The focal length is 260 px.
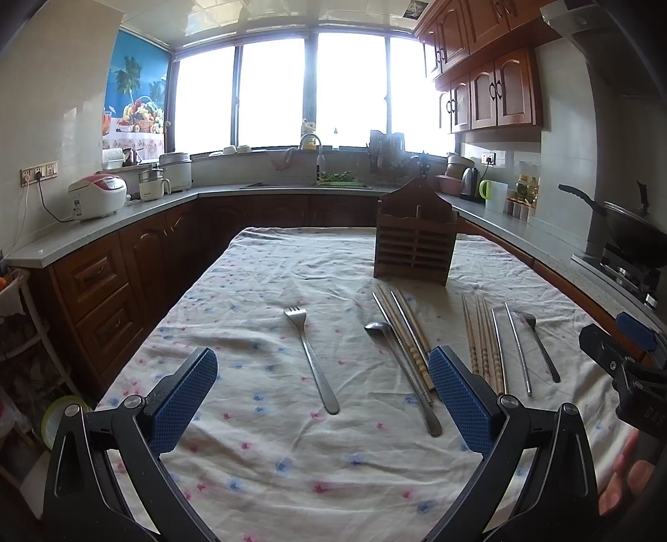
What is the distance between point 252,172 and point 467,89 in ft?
5.59

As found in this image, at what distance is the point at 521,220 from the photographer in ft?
3.08

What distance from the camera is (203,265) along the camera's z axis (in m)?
1.60

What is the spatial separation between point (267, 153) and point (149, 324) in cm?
148.2

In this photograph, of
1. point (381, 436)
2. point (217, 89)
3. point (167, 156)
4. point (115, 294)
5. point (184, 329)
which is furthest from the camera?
point (217, 89)

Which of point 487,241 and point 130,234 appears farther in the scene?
point 130,234

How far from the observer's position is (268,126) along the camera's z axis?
1.92 m

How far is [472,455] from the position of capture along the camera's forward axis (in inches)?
5.71

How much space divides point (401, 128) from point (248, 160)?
1.30 metres

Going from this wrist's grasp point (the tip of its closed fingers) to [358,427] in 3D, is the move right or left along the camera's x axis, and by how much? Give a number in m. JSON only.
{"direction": "right", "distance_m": 0.032}

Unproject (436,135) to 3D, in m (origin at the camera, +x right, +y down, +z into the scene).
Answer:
(0.998, -1.191, 1.830)

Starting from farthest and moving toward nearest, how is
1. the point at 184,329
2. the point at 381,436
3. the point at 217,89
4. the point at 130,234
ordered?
the point at 217,89
the point at 130,234
the point at 184,329
the point at 381,436

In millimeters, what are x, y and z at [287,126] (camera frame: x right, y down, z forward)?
(-280, -1236, 1908)

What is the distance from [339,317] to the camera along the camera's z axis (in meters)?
0.34

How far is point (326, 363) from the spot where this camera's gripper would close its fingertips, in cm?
14.6

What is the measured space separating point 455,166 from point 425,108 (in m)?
0.70

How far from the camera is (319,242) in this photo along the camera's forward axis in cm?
63.8

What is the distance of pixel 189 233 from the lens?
1.38 m

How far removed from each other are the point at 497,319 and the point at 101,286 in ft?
3.82

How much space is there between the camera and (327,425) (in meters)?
0.19

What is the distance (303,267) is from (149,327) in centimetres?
97.7

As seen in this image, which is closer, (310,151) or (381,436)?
(381,436)

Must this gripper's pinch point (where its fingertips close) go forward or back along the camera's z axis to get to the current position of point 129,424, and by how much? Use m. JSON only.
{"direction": "back", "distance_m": 0.081}

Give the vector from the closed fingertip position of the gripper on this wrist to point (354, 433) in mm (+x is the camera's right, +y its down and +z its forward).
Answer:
(28, 98, 52)

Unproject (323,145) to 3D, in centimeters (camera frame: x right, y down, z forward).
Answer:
(2.4, -102.4, 187.6)

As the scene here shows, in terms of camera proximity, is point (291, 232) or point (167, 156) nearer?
point (291, 232)

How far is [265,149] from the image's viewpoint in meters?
1.96
